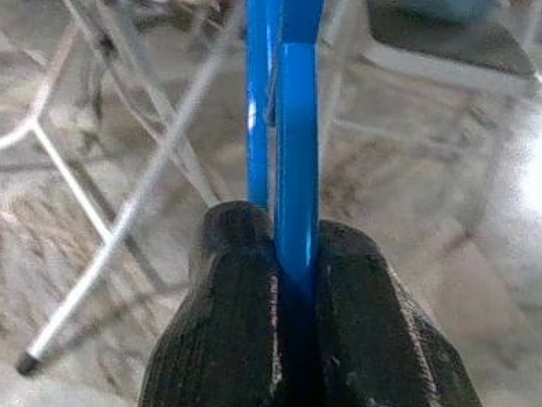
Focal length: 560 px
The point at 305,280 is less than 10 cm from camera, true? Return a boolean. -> true
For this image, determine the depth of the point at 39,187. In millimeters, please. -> 1140
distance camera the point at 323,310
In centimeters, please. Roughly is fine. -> 7
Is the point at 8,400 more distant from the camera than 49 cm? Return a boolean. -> true
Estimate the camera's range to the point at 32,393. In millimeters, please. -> 829
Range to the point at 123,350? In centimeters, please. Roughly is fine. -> 92
